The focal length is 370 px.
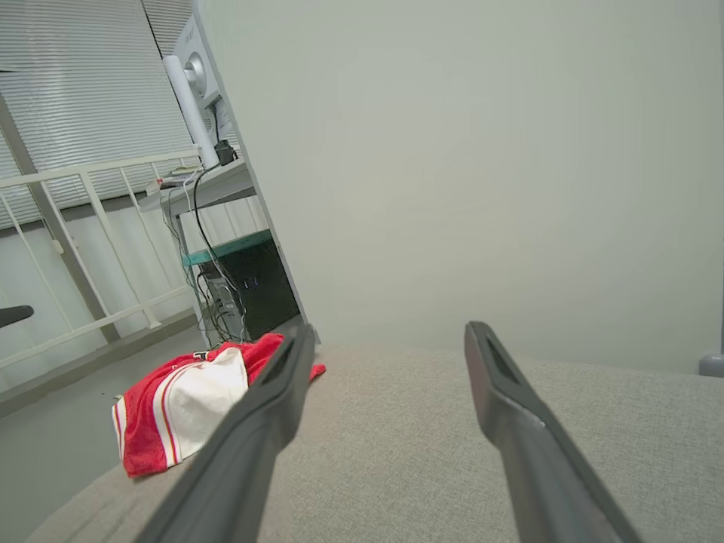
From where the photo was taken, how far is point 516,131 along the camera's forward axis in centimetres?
59.5

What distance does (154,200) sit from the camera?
1.67 m

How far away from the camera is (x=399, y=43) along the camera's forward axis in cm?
67.6

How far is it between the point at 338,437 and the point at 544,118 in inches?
21.22

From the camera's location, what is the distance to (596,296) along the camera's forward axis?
58.7 cm

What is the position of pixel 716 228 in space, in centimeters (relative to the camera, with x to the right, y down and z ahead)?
(47.4, -5.9, 46.2)

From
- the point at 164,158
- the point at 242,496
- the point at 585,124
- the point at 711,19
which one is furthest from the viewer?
the point at 164,158

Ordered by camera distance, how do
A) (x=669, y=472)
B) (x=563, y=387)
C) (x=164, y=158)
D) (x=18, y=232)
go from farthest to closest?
(x=164, y=158) > (x=18, y=232) > (x=563, y=387) > (x=669, y=472)

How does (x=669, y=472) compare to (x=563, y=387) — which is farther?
(x=563, y=387)

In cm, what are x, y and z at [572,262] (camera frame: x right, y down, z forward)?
(34.9, -1.5, 59.6)

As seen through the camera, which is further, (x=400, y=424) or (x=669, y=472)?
(x=400, y=424)

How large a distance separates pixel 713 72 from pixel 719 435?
438 millimetres

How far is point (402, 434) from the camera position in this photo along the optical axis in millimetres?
335

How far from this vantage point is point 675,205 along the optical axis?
0.49 meters

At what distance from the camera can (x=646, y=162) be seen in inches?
19.48

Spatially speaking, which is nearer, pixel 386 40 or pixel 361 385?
pixel 361 385

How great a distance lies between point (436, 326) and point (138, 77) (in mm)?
2467

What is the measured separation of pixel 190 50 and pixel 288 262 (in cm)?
77.3

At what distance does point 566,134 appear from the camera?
549 millimetres

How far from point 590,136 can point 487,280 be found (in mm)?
292

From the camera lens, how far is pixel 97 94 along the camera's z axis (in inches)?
86.45

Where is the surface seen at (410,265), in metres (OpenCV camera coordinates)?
(0.107, -0.013, 0.816)

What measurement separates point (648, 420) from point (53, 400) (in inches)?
102.80
